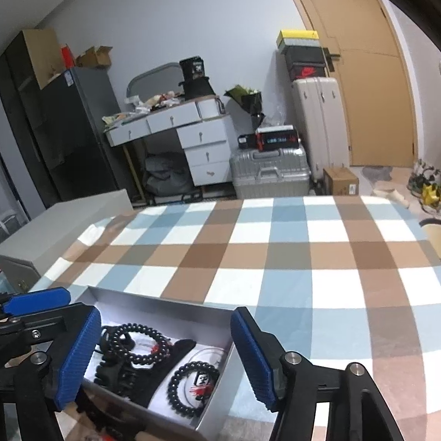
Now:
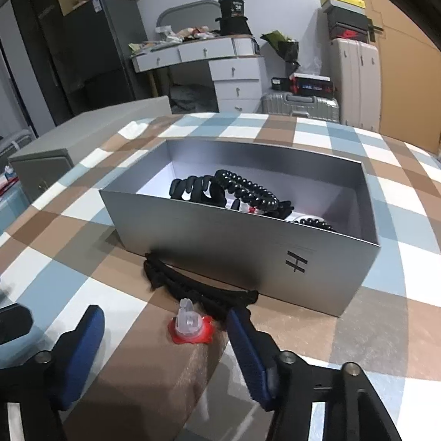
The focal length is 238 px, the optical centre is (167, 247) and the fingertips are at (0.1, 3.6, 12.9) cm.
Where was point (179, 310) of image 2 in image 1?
[91, 430]
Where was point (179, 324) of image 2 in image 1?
out of view
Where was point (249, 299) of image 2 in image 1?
[138, 431]
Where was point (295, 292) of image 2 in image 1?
[173, 431]
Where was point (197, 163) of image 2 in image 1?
[117, 306]
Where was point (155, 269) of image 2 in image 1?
[80, 399]
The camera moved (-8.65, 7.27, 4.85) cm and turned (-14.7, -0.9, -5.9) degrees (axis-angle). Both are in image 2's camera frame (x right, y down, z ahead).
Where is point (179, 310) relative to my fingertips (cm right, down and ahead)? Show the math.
In image 1: (91, 430)
Lens distortion: too large to triangulate
Depth ≈ 12.8 cm
Right of the camera = (x − centre x) × depth / focal length = (179 − 167) × 12.8 / 238 = 0.6 cm
Down from the camera = (y − centre y) × depth / focal length = (310 − 247) × 12.8 / 238 = 3.4 cm
Offset = (right, down, depth) − fingertips = (0.6, 3.4, 12.8) − (0.1, 3.6, 12.9) = (0.5, -0.2, -0.1) cm
Is that point where the fingertips would close? yes
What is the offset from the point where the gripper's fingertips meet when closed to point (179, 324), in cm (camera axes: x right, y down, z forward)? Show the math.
In image 1: out of view, so can't triangulate
Depth ≈ 13.0 cm
Right of the camera = (x − centre x) × depth / focal length = (179 − 167) × 13.0 / 238 = 0.7 cm
Down from the camera = (y − centre y) × depth / focal length = (324 − 247) × 13.0 / 238 = 4.2 cm
Offset = (right, down, depth) − fingertips = (0.7, 4.2, 13.0) − (0.1, 3.6, 12.9) = (0.6, 0.6, 0.1) cm
Is that point where the fingertips would close? yes
